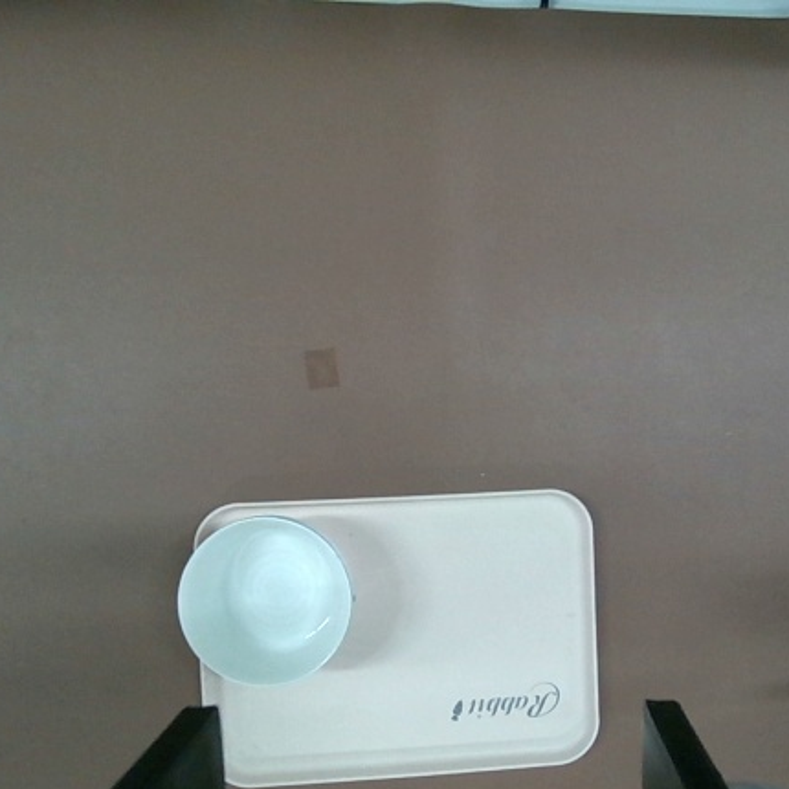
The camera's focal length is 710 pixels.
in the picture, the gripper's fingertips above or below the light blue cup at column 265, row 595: below
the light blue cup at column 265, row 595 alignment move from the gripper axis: 6.0 in left / 3.2 in down
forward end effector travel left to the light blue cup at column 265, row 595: 14.3 in
